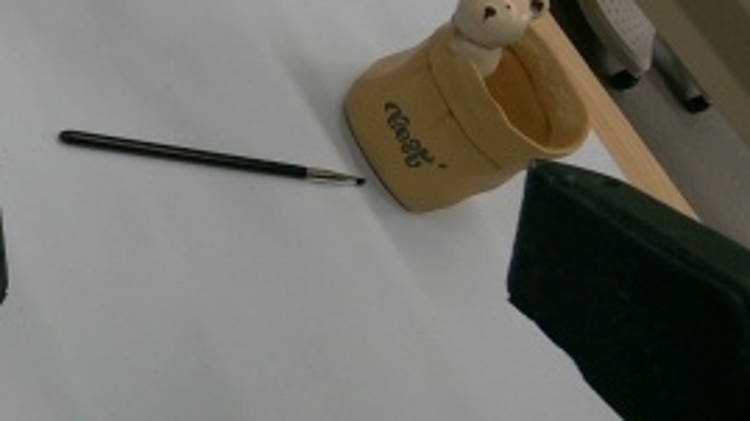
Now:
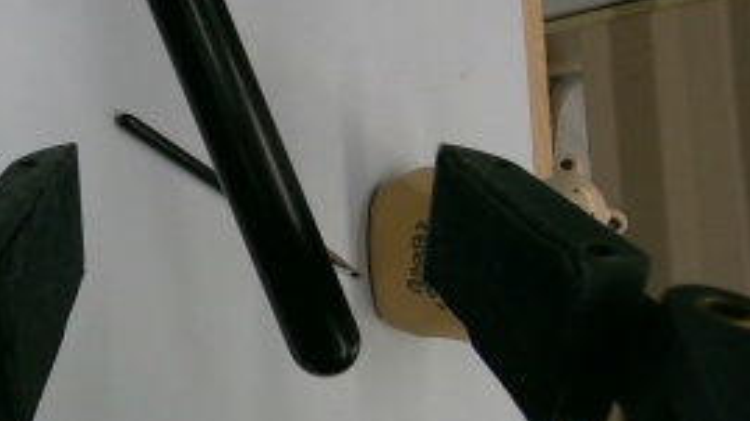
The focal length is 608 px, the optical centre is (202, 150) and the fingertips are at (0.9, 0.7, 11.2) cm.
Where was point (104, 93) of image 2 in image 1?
[36, 116]
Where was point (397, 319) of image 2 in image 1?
[418, 199]
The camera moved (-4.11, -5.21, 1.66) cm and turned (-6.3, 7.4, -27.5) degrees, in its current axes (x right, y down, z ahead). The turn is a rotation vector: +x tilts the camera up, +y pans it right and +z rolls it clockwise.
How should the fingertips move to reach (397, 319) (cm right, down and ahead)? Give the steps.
In image 1: (418, 199)
Lens distortion: small
With the camera's turn undone = (418, 199) rotated by (6.3, -7.4, 27.5) degrees = (305, 206)
Parallax in y = 206 - 319 = -113 px
Pixels from centre = 206 - 150 = 56 px
Depth = (focal length * move down - pixels from centre * move ahead) / parallax = (608 * (-5.21) - 56 * 1.66) / (-113) = (-3167.68 - 92.96) / (-113) = -3260.64 / (-113) = 28.9 cm
Right of the camera = (x - centre x) * depth / focal length = (397 - 202) * 28.9 / 608 = 9.3 cm
Down from the camera = (y - centre y) * depth / focal length = (319 - 150) * 28.9 / 608 = 8.0 cm
Offset = (right, down, depth) - fingertips = (9.3, 8.0, 28.9) - (0.9, 0.7, 11.2) = (8.4, 7.3, 17.7) cm
Between the fingers? no
